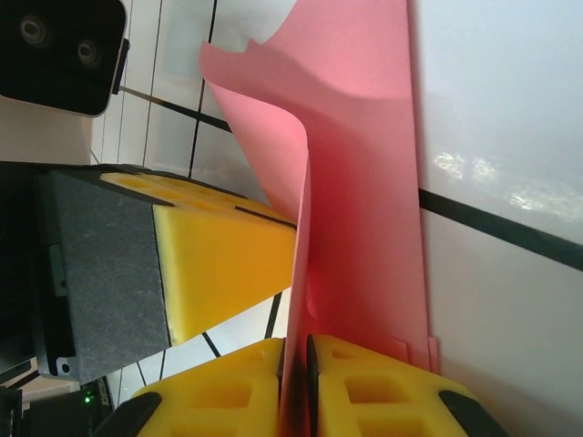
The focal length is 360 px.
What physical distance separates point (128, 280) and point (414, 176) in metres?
0.074

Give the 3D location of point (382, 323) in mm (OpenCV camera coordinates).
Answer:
(22, 25, 88)

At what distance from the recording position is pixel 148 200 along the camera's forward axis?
89 mm

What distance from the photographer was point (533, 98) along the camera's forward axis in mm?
63

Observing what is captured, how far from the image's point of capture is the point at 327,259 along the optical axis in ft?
0.337

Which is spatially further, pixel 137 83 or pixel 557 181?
pixel 137 83

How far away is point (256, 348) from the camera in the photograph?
0.082 meters

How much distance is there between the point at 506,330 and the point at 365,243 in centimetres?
3.6

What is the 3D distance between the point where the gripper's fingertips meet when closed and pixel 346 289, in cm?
2.1

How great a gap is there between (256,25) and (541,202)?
124 millimetres

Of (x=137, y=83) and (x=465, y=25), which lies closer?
(x=465, y=25)

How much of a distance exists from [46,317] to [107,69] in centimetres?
8.9

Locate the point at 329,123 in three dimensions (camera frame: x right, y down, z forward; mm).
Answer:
(11, -29, 104)

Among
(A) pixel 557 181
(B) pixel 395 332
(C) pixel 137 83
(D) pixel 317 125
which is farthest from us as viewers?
(C) pixel 137 83

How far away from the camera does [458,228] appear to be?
2.94 inches

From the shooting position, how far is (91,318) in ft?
0.313

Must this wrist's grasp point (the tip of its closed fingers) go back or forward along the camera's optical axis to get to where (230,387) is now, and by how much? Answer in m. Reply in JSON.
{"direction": "back", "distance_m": 0.023}

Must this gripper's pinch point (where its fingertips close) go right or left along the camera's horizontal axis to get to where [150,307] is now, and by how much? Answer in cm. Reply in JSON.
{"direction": "left", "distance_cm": 3.7}

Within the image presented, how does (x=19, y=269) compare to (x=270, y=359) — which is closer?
(x=270, y=359)

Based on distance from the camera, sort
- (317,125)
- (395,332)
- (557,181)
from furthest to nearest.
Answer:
(317,125)
(395,332)
(557,181)

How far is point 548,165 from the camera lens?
62 millimetres

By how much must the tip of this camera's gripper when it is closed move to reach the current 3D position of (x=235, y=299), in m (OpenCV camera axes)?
(-0.017, -0.014, 0.000)

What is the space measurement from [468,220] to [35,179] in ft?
0.382

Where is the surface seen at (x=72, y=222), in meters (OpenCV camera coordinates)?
(-0.058, 0.000, 0.094)

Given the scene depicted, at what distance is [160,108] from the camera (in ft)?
0.803

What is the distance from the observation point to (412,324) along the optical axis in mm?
82

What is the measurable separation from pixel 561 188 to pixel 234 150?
12.1cm
